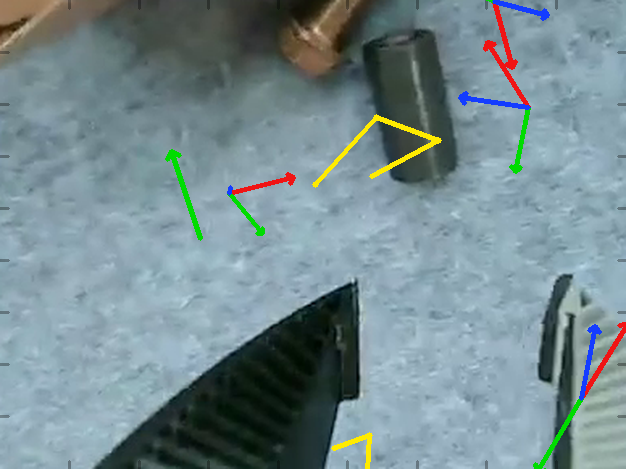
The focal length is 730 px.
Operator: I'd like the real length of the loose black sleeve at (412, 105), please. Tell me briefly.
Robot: Around 35 mm, longest side.
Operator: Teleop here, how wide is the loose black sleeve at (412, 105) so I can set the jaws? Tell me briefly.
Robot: Around 17 mm, I'd say.
